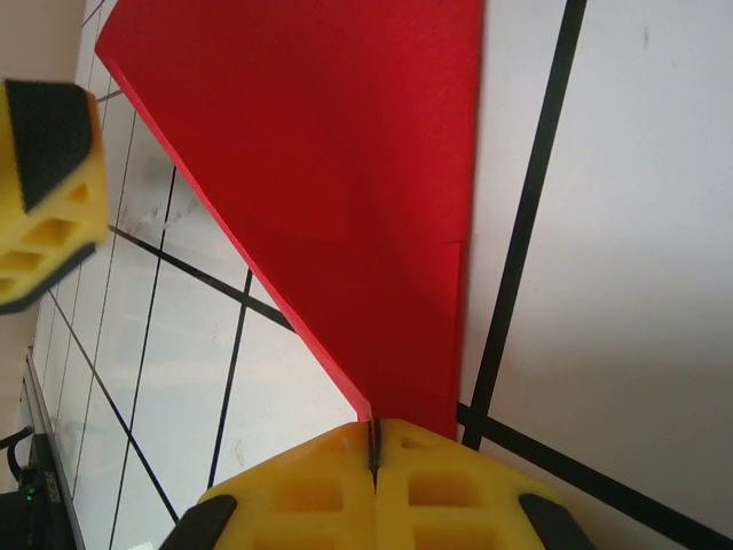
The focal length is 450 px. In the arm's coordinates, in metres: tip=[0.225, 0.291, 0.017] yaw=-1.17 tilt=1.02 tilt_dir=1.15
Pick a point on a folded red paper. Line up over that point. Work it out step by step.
Folded red paper: at (345, 172)
Where the gripper would land: (408, 442)
Gap right in the picture: about -0.005 m
Gap up in the picture: about 0.062 m
Picture right, in the arm's axes = (cos(yaw), sin(yaw)) = (cos(-1.17), sin(-1.17)) = (0.390, -0.921)
Picture up, in the arm's axes = (-sin(yaw), cos(yaw)) = (0.921, 0.390)
Move = gap right * picture right + gap up * picture up = -0.005 * (0.390, -0.921) + 0.062 * (0.921, 0.390) = (0.055, 0.029) m
New position = tip + move = (0.225, 0.291) + (0.055, 0.029) = (0.280, 0.320) m
Distance to move = sqrt(0.055^2 + 0.029^2) = 0.062 m
Lined up before moving (within 0.02 m)? 0.062 >= 0.02, so no
